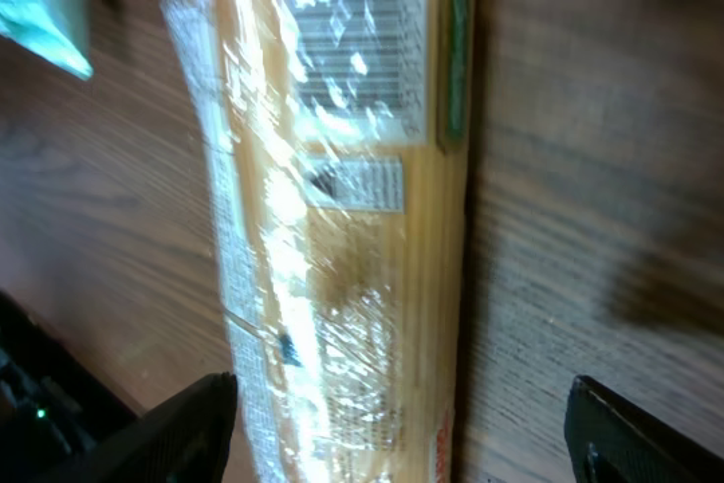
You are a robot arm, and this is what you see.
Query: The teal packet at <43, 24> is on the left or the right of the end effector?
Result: left
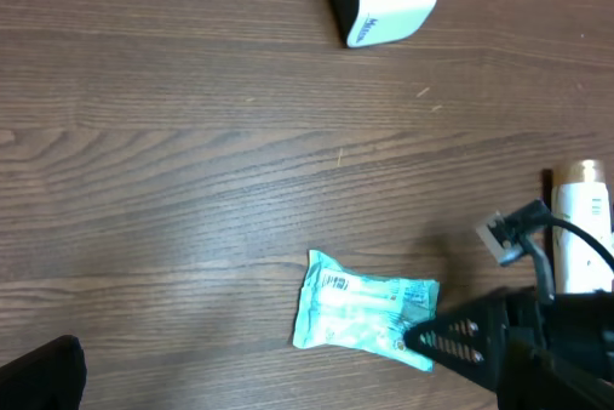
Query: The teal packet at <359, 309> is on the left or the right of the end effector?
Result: right
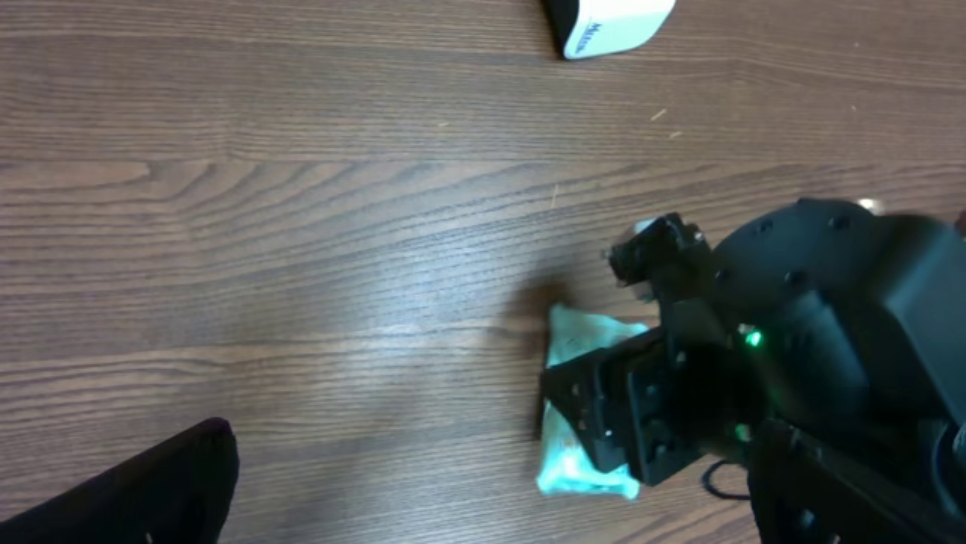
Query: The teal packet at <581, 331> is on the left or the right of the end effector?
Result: right
